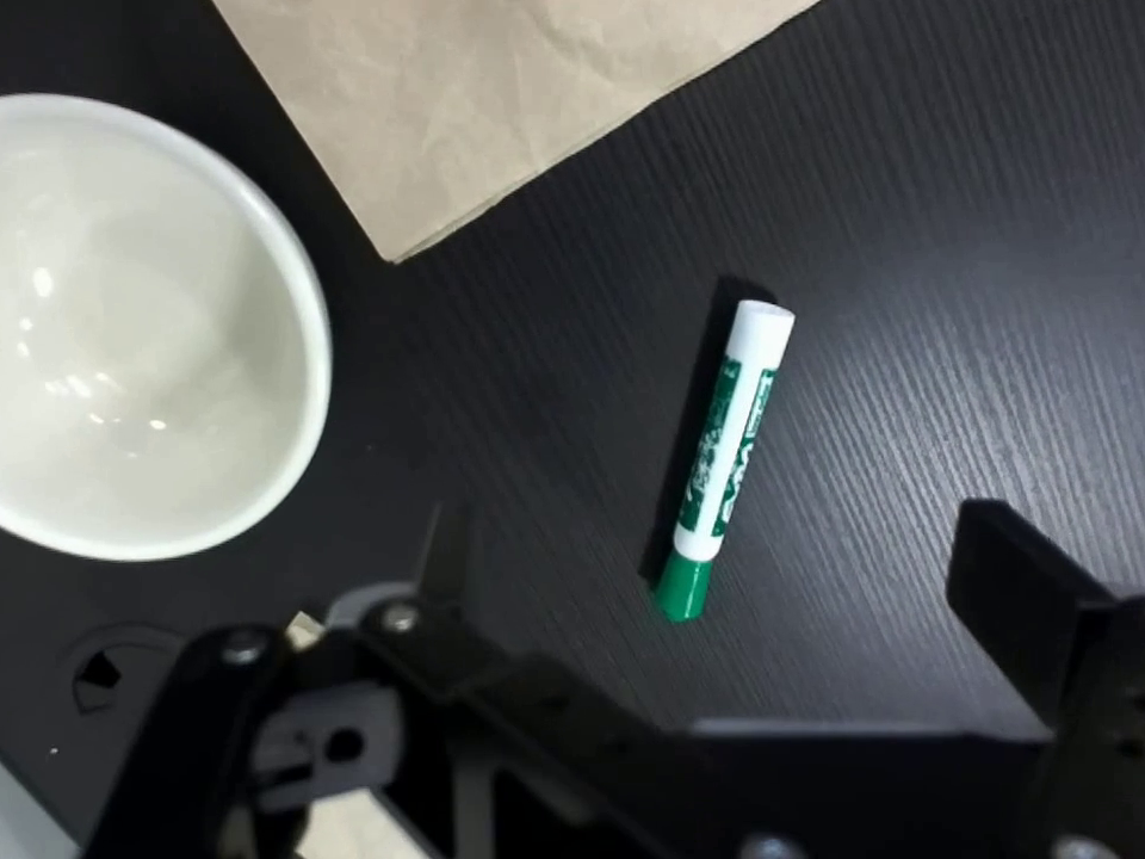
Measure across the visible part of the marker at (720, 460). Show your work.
Real size: about 12.0 cm
Edge pixels: (672, 622), (768, 302)
Size in pixels = sqrt((768 - 672)^2 + (622 - 302)^2) = 334 px
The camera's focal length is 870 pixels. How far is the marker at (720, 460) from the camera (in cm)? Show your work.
Distance = focal length * real size / size in pixels = 870 * 12.0 / 334 = 31.3 cm
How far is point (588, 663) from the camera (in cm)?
34.4
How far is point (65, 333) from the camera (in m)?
0.273
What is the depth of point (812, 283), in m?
0.286
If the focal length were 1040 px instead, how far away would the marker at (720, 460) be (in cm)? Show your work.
Distance = focal length * real size / size in pixels = 1040 * 12.0 / 334 = 37.4 cm
